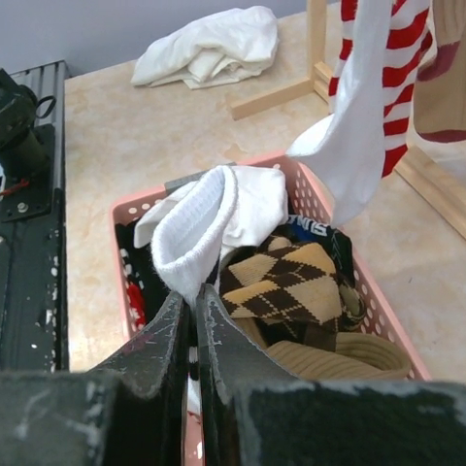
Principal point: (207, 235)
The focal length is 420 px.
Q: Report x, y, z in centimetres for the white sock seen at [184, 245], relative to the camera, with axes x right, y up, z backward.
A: (-0.7, -0.3, -13.9)
